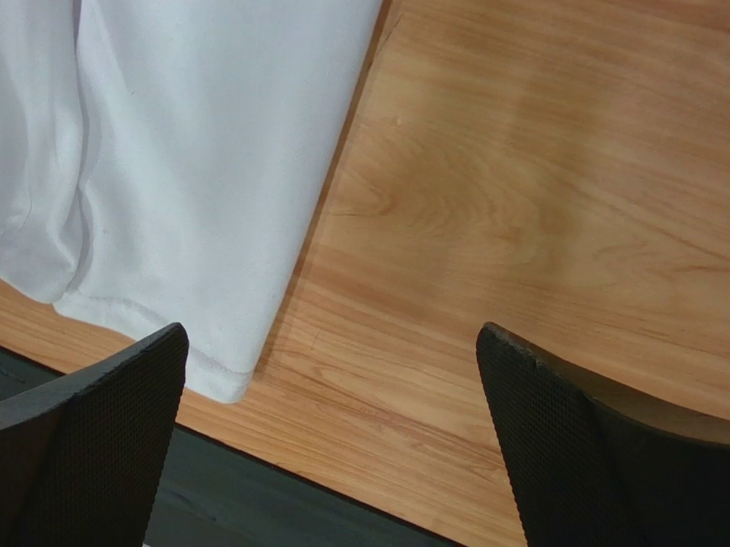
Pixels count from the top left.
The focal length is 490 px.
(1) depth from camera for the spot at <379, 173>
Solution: Maybe 19.0 cm.
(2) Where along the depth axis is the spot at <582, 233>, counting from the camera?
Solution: Roughly 18.3 cm.
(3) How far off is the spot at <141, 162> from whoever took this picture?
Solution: Roughly 21.0 cm from the viewpoint.
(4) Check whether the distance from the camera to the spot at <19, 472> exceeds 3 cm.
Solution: Yes.
